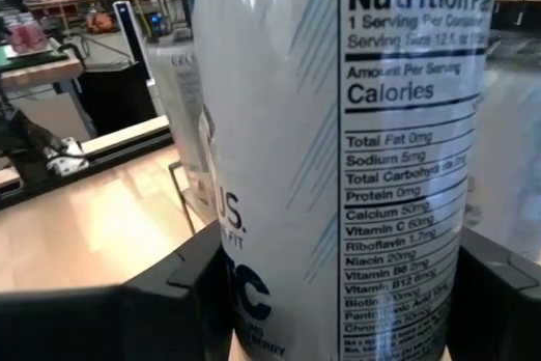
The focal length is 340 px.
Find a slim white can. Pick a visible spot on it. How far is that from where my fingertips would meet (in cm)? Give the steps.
Where the fingertips would meet: at (336, 232), depth ~ 10.9 cm
Slim white can: at (341, 68), depth ~ 5.4 cm
Forward = object depth - fingertip depth = 5.4 - 10.9 = -5.5 cm
Right of the fingertips ~ -0.5 cm
Down from the fingertips ~ -3.6 cm
Total distance = sqrt(forward**2 + right**2 + down**2) = sqrt((-5.5)**2 + (-0.5)**2 + (-3.6)**2) = 6.6 cm
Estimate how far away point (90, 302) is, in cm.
3.6
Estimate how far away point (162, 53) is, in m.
0.24
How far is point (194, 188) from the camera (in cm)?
33.3
